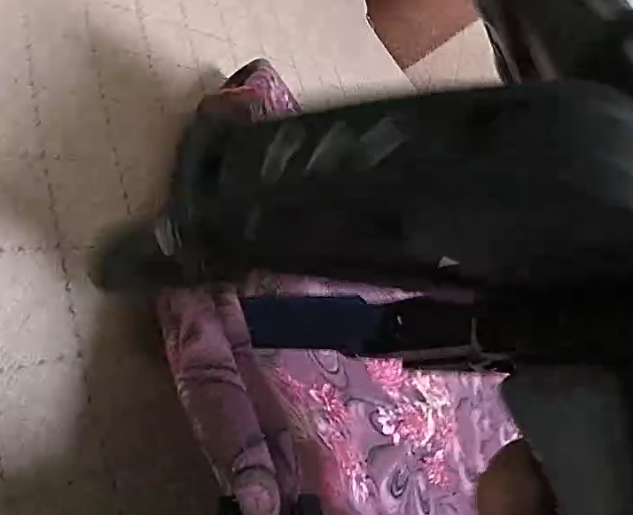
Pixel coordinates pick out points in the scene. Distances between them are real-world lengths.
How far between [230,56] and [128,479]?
0.753 feet

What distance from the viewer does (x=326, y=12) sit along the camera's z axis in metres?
0.46

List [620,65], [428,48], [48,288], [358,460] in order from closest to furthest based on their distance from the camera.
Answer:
[620,65]
[48,288]
[358,460]
[428,48]

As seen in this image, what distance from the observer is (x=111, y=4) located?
223 millimetres

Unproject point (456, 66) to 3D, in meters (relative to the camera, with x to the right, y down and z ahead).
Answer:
(0.178, -0.249, 0.656)

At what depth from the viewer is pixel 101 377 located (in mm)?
151

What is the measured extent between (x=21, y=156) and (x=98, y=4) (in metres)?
0.10

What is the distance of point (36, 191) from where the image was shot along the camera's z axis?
0.513 ft

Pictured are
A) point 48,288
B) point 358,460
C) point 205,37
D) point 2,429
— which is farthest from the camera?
point 205,37

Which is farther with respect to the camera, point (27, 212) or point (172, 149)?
point (172, 149)

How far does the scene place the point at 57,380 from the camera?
138 mm

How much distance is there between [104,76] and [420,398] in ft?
0.65

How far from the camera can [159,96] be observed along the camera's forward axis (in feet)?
0.74

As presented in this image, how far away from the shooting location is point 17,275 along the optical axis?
0.14 m

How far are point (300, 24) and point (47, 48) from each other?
251 millimetres

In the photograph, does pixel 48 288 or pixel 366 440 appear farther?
pixel 366 440

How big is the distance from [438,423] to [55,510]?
183mm

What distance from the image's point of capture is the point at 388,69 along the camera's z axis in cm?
55.8

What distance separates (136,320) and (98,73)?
10.5 centimetres

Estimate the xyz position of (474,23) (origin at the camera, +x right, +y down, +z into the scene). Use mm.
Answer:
(200, -301, 628)

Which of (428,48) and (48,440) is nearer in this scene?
(48,440)

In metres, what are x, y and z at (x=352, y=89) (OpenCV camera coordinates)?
(0.030, -0.135, 0.427)

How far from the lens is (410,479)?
214 millimetres
